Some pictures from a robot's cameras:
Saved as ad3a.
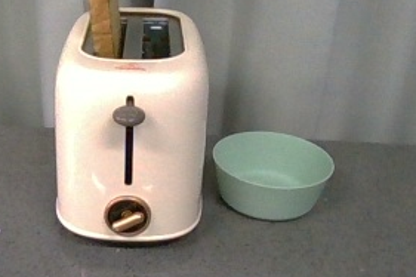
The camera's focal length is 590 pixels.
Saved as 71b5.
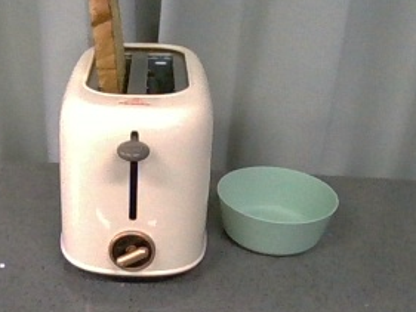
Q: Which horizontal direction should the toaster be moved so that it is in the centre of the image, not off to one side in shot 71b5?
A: Right
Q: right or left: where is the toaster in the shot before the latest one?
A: Left
